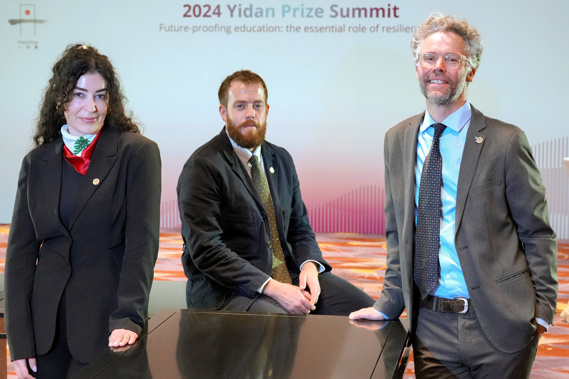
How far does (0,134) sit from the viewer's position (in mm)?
7500

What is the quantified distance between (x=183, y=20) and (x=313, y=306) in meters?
5.29

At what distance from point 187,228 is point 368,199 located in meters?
4.90

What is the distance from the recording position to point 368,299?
2.76 meters

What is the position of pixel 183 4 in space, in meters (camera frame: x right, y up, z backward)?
(-1.20, 2.19, -6.97)

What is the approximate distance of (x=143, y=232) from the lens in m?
1.90

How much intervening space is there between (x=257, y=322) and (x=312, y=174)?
5.54 metres

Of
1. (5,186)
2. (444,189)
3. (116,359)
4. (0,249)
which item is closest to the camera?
(116,359)

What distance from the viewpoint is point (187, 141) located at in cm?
735

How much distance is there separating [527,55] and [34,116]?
6.01 metres

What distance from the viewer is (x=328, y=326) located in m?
1.79

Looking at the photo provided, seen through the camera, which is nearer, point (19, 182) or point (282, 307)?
point (19, 182)

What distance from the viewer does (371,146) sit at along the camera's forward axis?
7148 millimetres

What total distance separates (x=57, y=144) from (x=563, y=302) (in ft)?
13.1

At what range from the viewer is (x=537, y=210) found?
1.73 meters

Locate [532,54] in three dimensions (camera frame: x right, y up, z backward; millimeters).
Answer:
(2829, 1541, -6707)

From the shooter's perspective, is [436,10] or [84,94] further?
[436,10]

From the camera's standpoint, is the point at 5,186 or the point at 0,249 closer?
the point at 0,249

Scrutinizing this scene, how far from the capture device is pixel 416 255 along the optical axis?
1.87 meters

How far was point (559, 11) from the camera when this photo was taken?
6.62m

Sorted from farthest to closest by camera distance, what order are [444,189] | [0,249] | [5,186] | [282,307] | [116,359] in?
[5,186], [0,249], [282,307], [444,189], [116,359]

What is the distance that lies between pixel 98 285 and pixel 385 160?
1.06m

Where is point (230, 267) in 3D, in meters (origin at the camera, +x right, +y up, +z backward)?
(-0.24, -0.34, -2.54)
